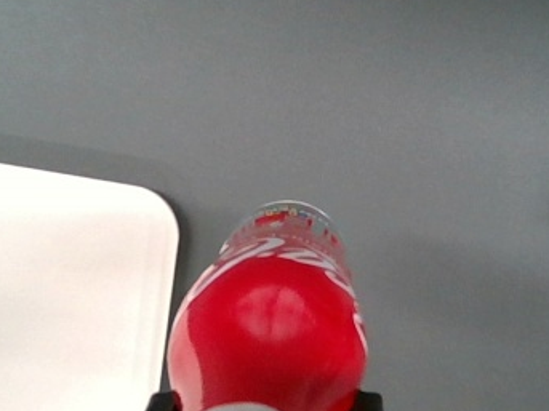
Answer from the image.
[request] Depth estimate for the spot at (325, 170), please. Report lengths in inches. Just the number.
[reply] 17.1
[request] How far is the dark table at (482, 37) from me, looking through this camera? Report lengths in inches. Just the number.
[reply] 16.3
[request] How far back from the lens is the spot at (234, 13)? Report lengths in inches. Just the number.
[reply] 16.6
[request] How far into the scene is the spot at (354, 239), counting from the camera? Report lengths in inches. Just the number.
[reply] 17.4
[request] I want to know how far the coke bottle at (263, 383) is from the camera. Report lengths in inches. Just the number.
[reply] 5.0
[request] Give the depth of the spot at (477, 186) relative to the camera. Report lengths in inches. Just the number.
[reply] 16.9
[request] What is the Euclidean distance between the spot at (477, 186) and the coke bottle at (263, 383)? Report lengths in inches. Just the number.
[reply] 13.4
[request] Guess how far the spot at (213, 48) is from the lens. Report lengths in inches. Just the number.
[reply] 16.8
